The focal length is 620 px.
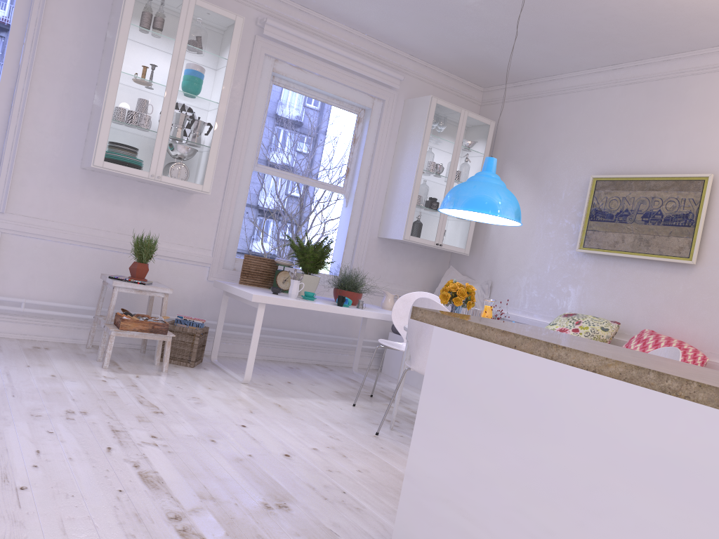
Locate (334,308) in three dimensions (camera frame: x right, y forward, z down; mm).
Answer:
(-179, 4480, 280)

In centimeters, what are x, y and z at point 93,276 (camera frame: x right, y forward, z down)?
(-193, 452, 5)

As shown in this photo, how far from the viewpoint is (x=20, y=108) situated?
4.13m

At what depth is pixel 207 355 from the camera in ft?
16.3

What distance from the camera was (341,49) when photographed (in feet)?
17.3

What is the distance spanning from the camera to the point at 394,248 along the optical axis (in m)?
5.97

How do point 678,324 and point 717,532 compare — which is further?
point 678,324

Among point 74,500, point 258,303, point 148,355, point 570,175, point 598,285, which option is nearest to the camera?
point 74,500

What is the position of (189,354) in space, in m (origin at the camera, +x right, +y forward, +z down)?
(-1.21, 4.42, 0.61)

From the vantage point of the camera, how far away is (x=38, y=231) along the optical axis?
14.0 feet

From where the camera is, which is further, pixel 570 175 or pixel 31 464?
pixel 570 175

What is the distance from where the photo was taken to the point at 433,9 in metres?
4.66

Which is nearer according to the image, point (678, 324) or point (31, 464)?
point (31, 464)

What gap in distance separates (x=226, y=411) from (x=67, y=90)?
8.29 ft

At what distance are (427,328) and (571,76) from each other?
3.21 metres

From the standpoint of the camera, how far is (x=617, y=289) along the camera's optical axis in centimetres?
477

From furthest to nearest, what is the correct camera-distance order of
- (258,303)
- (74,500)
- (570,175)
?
(570,175) > (258,303) > (74,500)

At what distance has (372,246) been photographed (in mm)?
5831

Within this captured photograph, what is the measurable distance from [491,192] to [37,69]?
10.2 ft

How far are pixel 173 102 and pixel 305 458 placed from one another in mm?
2668

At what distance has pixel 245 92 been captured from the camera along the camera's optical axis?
16.3 ft

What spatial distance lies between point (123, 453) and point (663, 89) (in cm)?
446

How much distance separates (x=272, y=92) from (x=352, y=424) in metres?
2.96
